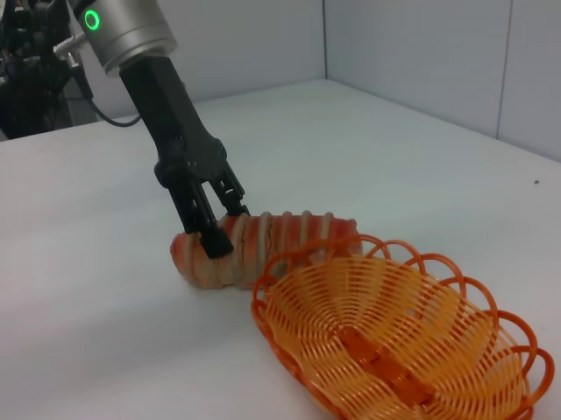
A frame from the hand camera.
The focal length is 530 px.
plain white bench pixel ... (88, 351)
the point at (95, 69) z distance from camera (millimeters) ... 842
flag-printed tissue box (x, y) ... Not in this picture
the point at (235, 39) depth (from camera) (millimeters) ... 897
